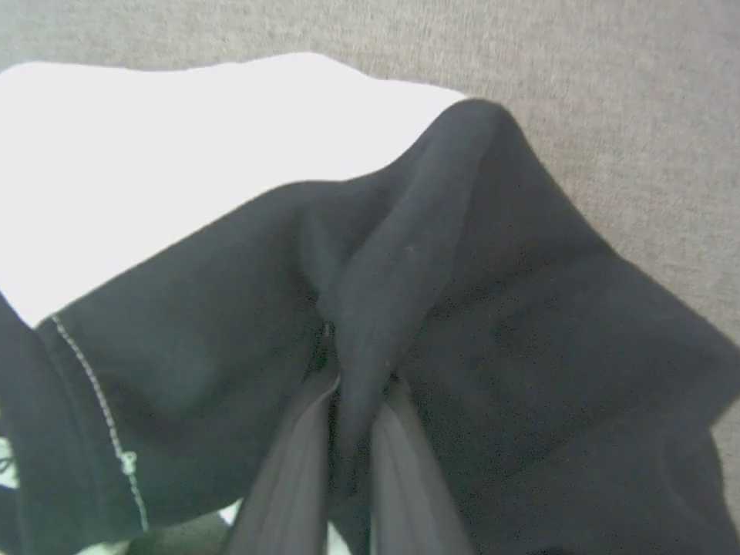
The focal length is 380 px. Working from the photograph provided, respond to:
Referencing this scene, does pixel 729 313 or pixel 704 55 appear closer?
pixel 729 313

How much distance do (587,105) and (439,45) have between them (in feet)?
0.235

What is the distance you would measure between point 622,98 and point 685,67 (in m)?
0.040

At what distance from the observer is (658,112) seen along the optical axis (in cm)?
16.5

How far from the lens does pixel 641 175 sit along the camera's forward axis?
15.8 centimetres

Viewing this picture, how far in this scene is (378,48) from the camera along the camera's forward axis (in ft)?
0.572

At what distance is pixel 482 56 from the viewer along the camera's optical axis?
0.565 ft

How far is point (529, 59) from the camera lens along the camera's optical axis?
172 millimetres

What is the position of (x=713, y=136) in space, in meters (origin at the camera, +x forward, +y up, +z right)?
(0.162, 0.062, 0.151)

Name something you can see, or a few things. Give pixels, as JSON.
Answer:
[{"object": "garment", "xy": [526, 307]}]

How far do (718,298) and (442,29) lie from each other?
0.541ft

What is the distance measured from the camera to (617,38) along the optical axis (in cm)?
17.5

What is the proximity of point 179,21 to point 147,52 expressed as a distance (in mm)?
23

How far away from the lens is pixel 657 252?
151 millimetres

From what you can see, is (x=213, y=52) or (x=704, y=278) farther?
(x=213, y=52)

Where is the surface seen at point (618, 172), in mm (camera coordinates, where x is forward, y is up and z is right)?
(158, 44, 104)

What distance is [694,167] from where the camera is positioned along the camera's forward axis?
0.158 metres
